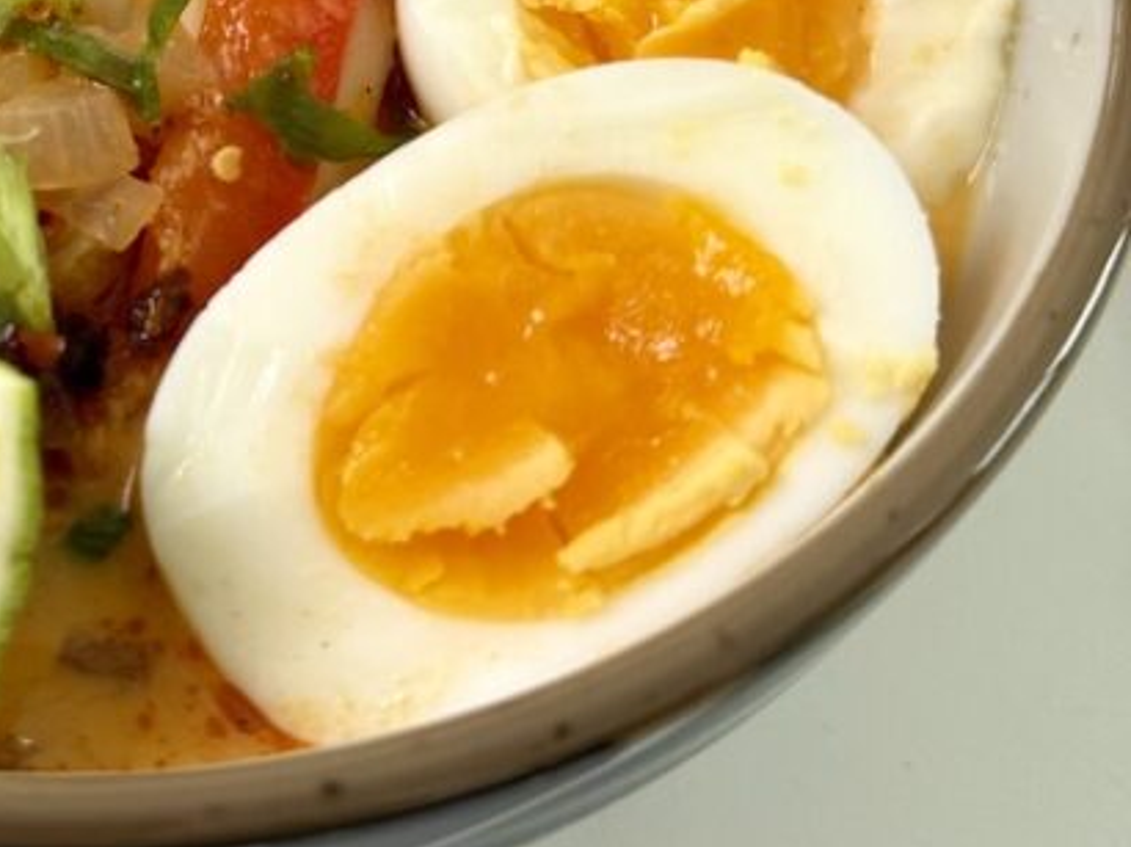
At its longest, the halved boiled egg at pixel (x=539, y=390) measures roughly 0.06 m.
Measured across, the halved boiled egg at pixel (x=539, y=390) comes to 0.04 m.
